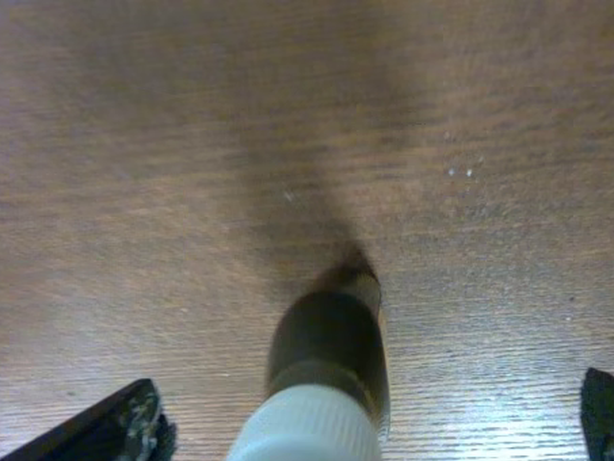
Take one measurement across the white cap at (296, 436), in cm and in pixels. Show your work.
Actual size ≈ 2.5 cm
Opposite edges: (237, 436), (376, 436)
Size in pixels = 376 − 237 = 139 px
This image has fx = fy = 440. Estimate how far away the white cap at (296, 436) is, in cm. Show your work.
Distance from the camera = focal length × actual size ÷ size in pixels = 440 × 2.5 ÷ 139 = 7.9 cm
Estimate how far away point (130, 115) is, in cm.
18.0
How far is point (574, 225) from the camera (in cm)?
17.2
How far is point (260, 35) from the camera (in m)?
0.17
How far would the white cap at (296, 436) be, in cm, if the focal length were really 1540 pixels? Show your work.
Distance from the camera = focal length × actual size ÷ size in pixels = 1540 × 2.5 ÷ 139 = 27.7 cm
